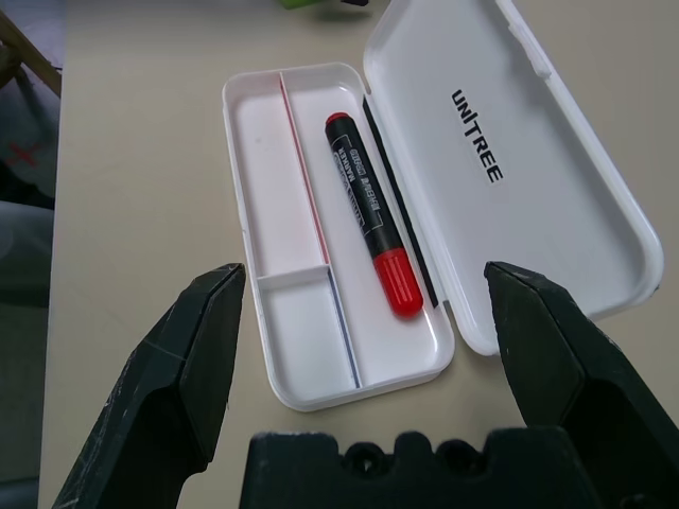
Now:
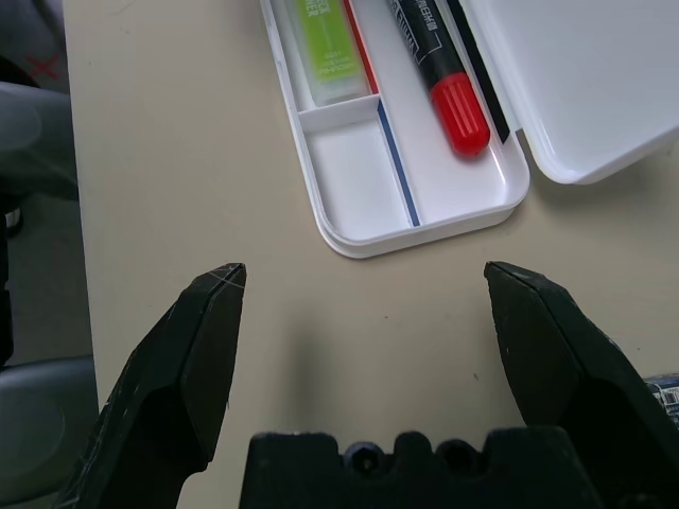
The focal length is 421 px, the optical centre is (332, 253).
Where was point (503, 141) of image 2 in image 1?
[434, 308]
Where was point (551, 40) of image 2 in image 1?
[468, 233]
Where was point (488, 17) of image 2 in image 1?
[422, 202]
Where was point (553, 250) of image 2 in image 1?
[477, 407]
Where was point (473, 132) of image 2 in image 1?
[408, 300]
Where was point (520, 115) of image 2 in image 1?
[447, 288]
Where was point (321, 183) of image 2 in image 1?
[276, 340]
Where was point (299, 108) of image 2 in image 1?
[259, 273]
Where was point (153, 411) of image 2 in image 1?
on the gripper
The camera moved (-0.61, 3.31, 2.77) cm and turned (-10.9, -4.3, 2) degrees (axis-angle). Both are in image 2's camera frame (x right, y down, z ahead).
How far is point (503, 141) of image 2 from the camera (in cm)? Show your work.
In image 1: (434, 308)
Lens distortion: small
Corrected for the turn = (434, 308) rotated by (10.9, 4.3, -2) degrees = (468, 224)
Parallax in y = 224 - 141 = 83 px
Pixels from centre = 224 - 253 = -29 px
Depth = (focal length × move down - pixels from centre × move ahead) / parallax = (421 × 3.31 - (-29) × 2.77) / 83 = (1393.51 - (-80.33)) / 83 = 1473.84 / 83 = 17.8 cm
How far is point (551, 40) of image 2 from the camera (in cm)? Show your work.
In image 1: (468, 233)
Lens distortion: small
Corrected for the turn = (468, 233) rotated by (10.9, 4.3, -2) degrees = (506, 144)
Parallax in y = 144 - 40 = 104 px
Pixels from centre = 144 - 253 = -109 px
Depth = (focal length × move down - pixels from centre × move ahead) / parallax = (421 × 3.31 - (-109) × 2.77) / 104 = (1393.51 - (-301.93)) / 104 = 1695.44 / 104 = 16.3 cm
